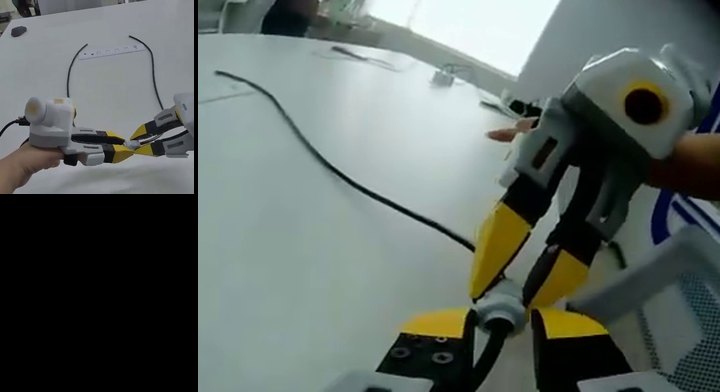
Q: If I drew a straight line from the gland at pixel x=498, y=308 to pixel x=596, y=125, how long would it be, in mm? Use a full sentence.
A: The distance from the gland at pixel x=498, y=308 to pixel x=596, y=125 is 129 millimeters.
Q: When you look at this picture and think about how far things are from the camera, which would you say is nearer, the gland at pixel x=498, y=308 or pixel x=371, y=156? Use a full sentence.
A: In the depth comparison of the gland at pixel x=498, y=308 and pixel x=371, y=156, the closer one is the gland at pixel x=498, y=308.
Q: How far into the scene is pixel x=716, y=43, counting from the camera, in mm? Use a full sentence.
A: Judging by eye, pixel x=716, y=43 is 1385 millimeters from the camera.
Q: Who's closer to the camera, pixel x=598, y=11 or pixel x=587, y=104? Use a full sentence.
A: Comparing pixel x=598, y=11 and pixel x=587, y=104, the smaller distance from the camera belongs to pixel x=587, y=104.
